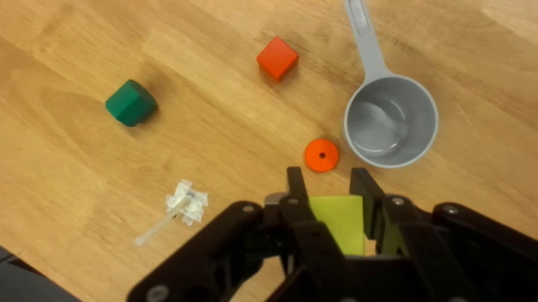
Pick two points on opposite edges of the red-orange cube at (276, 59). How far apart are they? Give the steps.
Real size ≈ 3.7 cm
Endpoints: (263, 48), (290, 71)
Size in the image = √((290 - 263)² + (71 - 48)²) = 35 px
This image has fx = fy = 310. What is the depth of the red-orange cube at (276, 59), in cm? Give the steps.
Depth = focal length × real size / size in the image = 310 × 3.7 / 35 = 32.8 cm
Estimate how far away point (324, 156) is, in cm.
34.6
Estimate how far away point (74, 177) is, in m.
0.37
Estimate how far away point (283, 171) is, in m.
0.36
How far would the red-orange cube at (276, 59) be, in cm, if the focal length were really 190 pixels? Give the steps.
Depth = focal length × real size / size in the image = 190 × 3.7 / 35 = 20.1 cm
